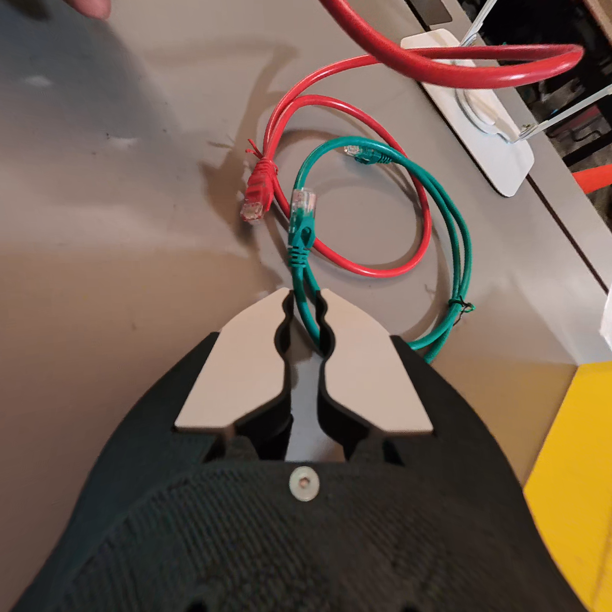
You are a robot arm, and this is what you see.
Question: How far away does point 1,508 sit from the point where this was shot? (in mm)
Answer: 90mm

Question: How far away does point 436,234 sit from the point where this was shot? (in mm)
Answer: 238mm

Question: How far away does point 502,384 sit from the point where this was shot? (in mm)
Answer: 224mm

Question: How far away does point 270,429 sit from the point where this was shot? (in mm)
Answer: 73mm

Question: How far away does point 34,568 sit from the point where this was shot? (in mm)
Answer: 89mm

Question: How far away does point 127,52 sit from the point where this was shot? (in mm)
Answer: 152mm

